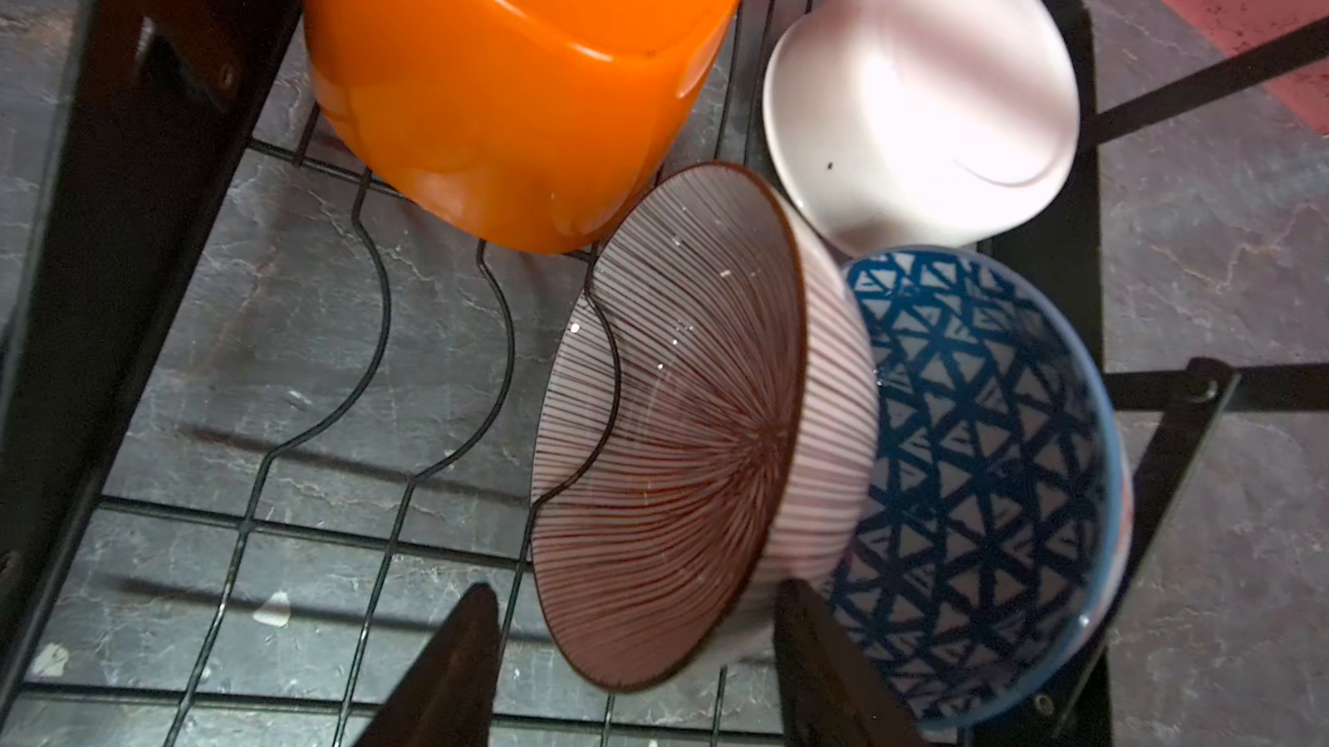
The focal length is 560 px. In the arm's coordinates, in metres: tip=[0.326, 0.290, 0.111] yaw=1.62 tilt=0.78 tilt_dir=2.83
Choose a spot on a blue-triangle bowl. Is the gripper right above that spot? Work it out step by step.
Blue-triangle bowl: pixel (988, 476)
Spot straight below the gripper: (558, 567)
Offset right in the picture ≈ 0.122 m
Offset up in the picture ≈ 0.022 m
Picture right, in the arm's axes = (cos(yaw), sin(yaw)) = (cos(1.62), sin(1.62)) = (-0.049, 0.999)
Picture up, in the arm's axes = (-sin(yaw), cos(yaw)) = (-0.999, -0.049)
Move = offset right × picture right + offset up × picture up = 0.122 × (-0.049, 0.999) + 0.022 × (-0.999, -0.049) = (-0.028, 0.121) m
Target = tip + move = (0.326, 0.290) + (-0.028, 0.121) = (0.298, 0.411) m
Distance to move = √((-0.028)² + 0.121²) = 0.124 m
Lined up (within 0.02 m)? 0.124 ≥ 0.02, so no
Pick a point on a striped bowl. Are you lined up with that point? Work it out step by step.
Striped bowl: pixel (685, 425)
Spot straight below the gripper: (558, 567)
Offset right in the picture ≈ 0.039 m
Offset up in the picture ≈ 0.036 m
Picture right, in the arm's axes = (cos(yaw), sin(yaw)) = (cos(1.62), sin(1.62)) = (-0.049, 0.999)
Picture up, in the arm's axes = (-sin(yaw), cos(yaw)) = (-0.999, -0.049)
Move = offset right × picture right + offset up × picture up = 0.039 × (-0.049, 0.999) + 0.036 × (-0.999, -0.049) = (-0.038, 0.037) m
Target = tip + move = (0.326, 0.290) + (-0.038, 0.037) = (0.288, 0.327) m
Distance to move = √((-0.038)² + 0.037²) = 0.053 m
Lined up (within 0.02 m)? 0.053 ≥ 0.02, so no
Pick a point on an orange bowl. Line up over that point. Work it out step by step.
Orange bowl: pixel (523, 21)
Spot straight below the gripper: (558, 567)
Offset right in the picture ≈ -0.024 m
Offset up in the picture ≈ 0.099 m
Picture right, in the arm's axes = (cos(yaw), sin(yaw)) = (cos(1.62), sin(1.62)) = (-0.049, 0.999)
Picture up, in the arm's axes = (-sin(yaw), cos(yaw)) = (-0.999, -0.049)
Move = offset right × picture right + offset up × picture up = -0.024 × (-0.049, 0.999) + 0.099 × (-0.999, -0.049) = (-0.098, -0.029) m
Target = tip + move = (0.326, 0.290) + (-0.098, -0.029) = (0.228, 0.261) m
Distance to move = √((-0.098)² + (-0.029)²) = 0.102 m
Lined up before the move (within 0.02 m)? 0.102 ≥ 0.02, so no
